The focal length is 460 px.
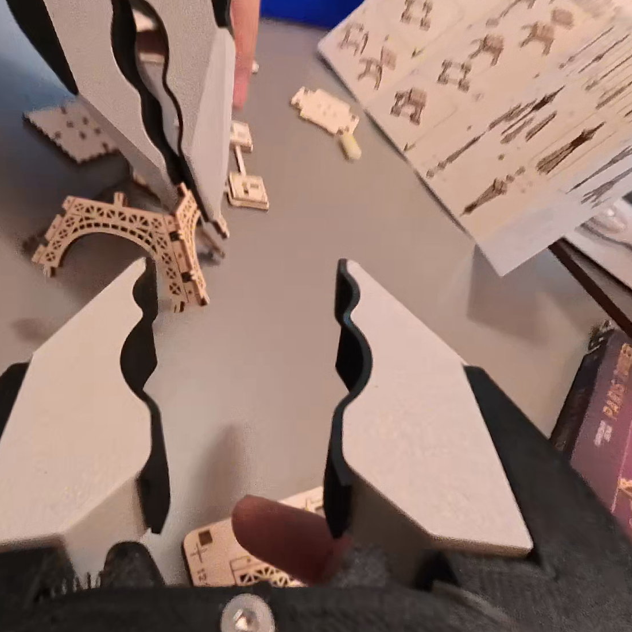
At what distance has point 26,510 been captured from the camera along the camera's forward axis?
0.060 metres

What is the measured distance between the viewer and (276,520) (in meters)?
0.116

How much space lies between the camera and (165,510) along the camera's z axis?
0.078m

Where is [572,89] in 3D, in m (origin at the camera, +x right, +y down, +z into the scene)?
(0.171, -0.159, 0.351)

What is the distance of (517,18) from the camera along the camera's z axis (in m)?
0.389

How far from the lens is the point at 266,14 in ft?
1.543

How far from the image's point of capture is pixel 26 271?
7.27 inches

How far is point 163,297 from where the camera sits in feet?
0.684

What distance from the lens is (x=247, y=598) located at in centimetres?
5.2

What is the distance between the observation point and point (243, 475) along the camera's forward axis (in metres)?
0.180
